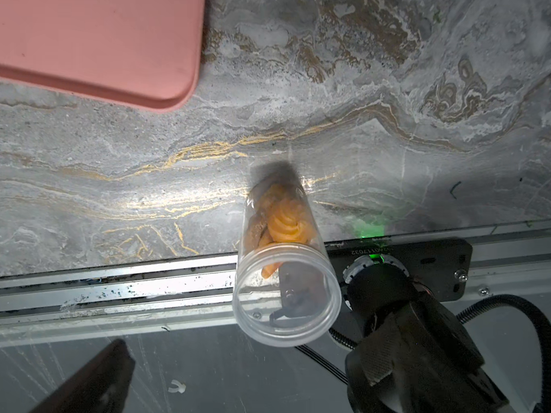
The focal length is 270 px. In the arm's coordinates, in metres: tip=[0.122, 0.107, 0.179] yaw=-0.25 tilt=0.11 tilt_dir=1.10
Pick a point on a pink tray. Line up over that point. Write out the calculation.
Pink tray: pixel (96, 31)
Where the gripper would land: (263, 224)
Error right in the image ≈ -0.129 m
Error up in the image ≈ 0.122 m
Image right, in the arm's axes = (cos(yaw), sin(yaw)) = (cos(-0.25), sin(-0.25)) = (0.969, -0.247)
Image up, in the arm's axes = (-sin(yaw), cos(yaw)) = (0.247, 0.969)
Move = error right · image right + error up · image up = -0.129 · (0.969, -0.247) + 0.122 · (0.247, 0.969) = (-0.095, 0.150) m
New position = tip + move = (0.122, 0.107) + (-0.095, 0.150) = (0.027, 0.257) m
Distance to move = √((-0.095)² + 0.150²) = 0.178 m
Lined up to begin with (within 0.02 m)? 0.178 ≥ 0.02, so no
